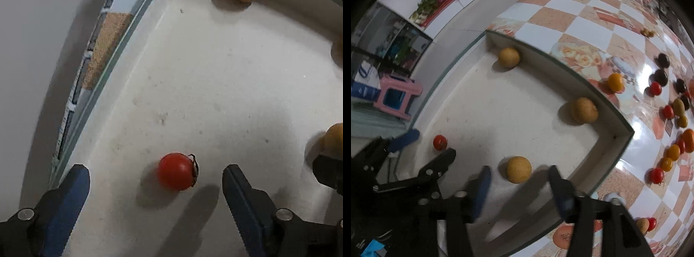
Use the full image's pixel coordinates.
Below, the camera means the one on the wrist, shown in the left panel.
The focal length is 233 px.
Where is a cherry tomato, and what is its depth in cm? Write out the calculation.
Pixel: (175, 172)
Edge pixels: (177, 152), (177, 191)
Span in pixels = 191 − 152 = 39 px
Actual span ≈ 2.1 cm
Depth = focal length × actual span / span in pixels = 233 × 2.1 / 39 = 12.5 cm
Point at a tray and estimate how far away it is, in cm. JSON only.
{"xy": [230, 91], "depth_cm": 14.3}
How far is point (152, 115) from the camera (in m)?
0.14
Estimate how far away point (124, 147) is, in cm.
13.9
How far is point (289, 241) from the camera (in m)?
0.06
